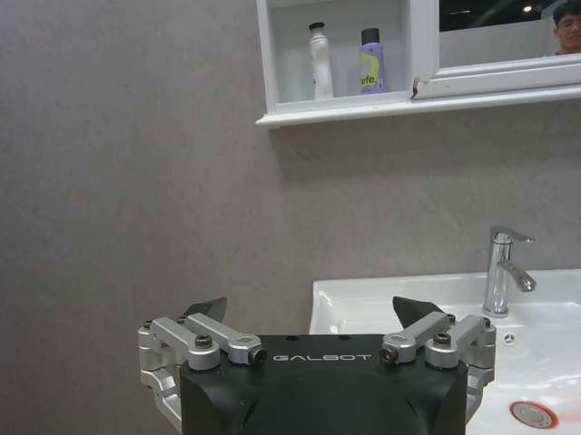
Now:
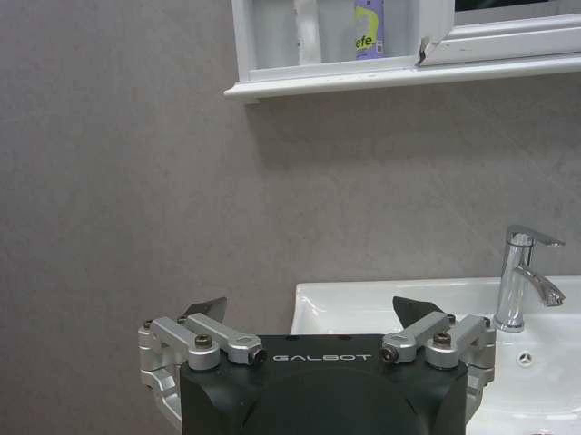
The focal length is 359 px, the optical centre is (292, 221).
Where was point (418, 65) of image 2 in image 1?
[411, 99]
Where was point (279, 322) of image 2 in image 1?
[299, 314]
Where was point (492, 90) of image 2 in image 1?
[474, 115]
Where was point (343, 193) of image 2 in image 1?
[352, 202]
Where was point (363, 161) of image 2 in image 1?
[368, 175]
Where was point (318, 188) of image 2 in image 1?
[330, 199]
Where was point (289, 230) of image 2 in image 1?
[306, 235]
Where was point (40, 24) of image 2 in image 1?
[98, 66]
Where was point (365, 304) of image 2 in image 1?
[373, 297]
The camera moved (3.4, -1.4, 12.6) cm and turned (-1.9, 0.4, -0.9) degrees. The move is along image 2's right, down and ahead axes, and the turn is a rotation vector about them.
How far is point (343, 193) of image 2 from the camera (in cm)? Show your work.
Same point in image 1: (352, 202)
Lens distortion: small
Without the rotation = (352, 202) rotated by (1.9, -0.4, 0.9) degrees = (350, 191)
Shift in x = 350 - 343 = 7 px, too small to triangulate
Estimated depth ~ 70.0 cm
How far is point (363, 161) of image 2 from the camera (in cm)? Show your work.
Same point in image 1: (368, 175)
Lens distortion: small
Without the rotation = (368, 175) rotated by (1.9, -0.4, 0.9) degrees = (367, 164)
Shift in x = 367 - 363 = 4 px, too small to triangulate
Estimated depth ~ 68.2 cm
